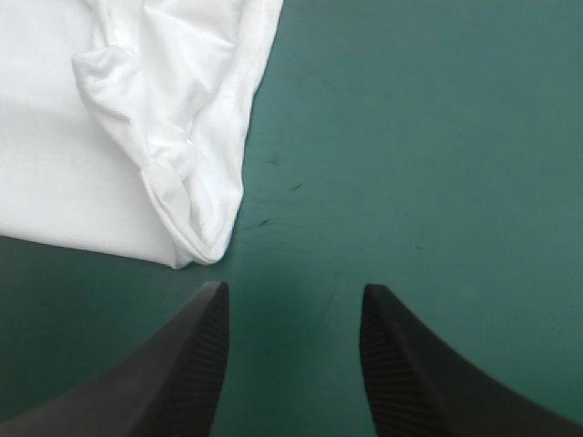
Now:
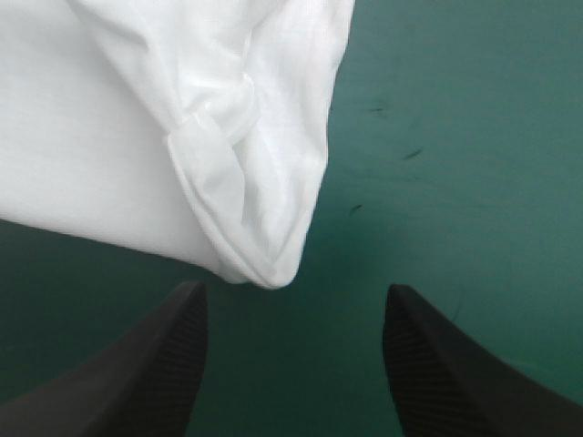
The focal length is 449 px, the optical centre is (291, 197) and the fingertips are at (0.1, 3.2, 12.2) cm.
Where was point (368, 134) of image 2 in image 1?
[268, 176]
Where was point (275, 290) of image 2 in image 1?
[211, 267]
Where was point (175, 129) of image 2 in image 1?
[145, 166]
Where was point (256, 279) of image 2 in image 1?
[198, 255]
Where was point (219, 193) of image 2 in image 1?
[173, 202]
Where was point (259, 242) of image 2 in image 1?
[200, 238]
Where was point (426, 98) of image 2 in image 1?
[302, 154]
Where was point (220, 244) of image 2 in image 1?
[174, 231]
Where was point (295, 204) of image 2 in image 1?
[223, 218]
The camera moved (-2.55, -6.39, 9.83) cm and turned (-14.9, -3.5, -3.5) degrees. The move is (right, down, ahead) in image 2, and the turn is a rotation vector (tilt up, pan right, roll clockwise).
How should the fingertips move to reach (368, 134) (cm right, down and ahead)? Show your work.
In image 1: (268, 176)
Lens distortion: small
Without the rotation = (268, 176) rotated by (14.9, 3.5, 3.5) degrees = (300, 54)
Disparity in y = 54 − 134 = -80 px
Pixels from centre = 54 − 197 = -143 px
Depth = (focal length × move down − pixels from centre × move ahead) / disparity = (449 × (-6.39) − (-143) × 9.83) / (-80) = (-2869.11 − (-1405.69)) / (-80) = -1463.42 / (-80) = 18.3 cm
Right of the camera = (x − centre x) × depth / focal length = (368 − 291) × 18.3 / 449 = 3.1 cm
Down from the camera = (y − centre y) × depth / focal length = (134 − 197) × 18.3 / 449 = -2.6 cm
Offset = (right, down, depth) − fingertips = (3.1, -2.6, 18.3) − (0.1, 3.2, 12.2) = (3.0, -5.8, 6.1) cm
If I closed now, would that point be between the fingertips? no
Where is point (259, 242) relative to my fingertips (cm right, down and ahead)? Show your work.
In image 1: (200, 238)
Lens distortion: small
Without the rotation = (200, 238) rotated by (14.9, 3.5, 3.5) degrees = (229, 116)
Disparity in y = 116 − 242 = -126 px
Pixels from centre = 116 − 197 = -81 px
Depth = (focal length × move down − pixels from centre × move ahead) / disparity = (449 × (-6.39) − (-81) × 9.83) / (-126) = (-2869.11 − (-796.23)) / (-126) = -2072.88 / (-126) = 16.5 cm
Right of the camera = (x − centre x) × depth / focal length = (259 − 291) × 16.5 / 449 = -1.2 cm
Down from the camera = (y − centre y) × depth / focal length = (242 − 197) × 16.5 / 449 = 1.7 cm
Offset = (right, down, depth) − fingertips = (-1.2, 1.7, 16.5) − (0.1, 3.2, 12.2) = (-1.3, -1.5, 4.3) cm
If I closed now, would that point be between the fingertips? no
